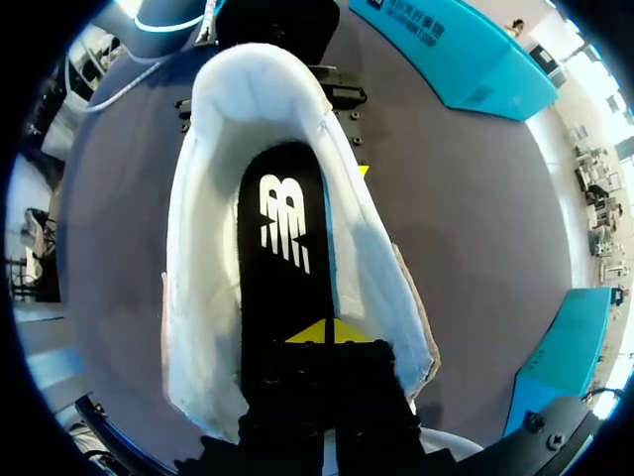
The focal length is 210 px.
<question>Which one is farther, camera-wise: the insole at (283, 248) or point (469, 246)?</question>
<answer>point (469, 246)</answer>
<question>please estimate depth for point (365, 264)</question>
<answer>8.7 centimeters</answer>
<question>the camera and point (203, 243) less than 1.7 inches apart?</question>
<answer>no</answer>
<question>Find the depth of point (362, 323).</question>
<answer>10.1 centimeters</answer>
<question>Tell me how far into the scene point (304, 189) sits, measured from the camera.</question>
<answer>11.5 centimeters</answer>
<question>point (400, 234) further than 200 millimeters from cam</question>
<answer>no</answer>
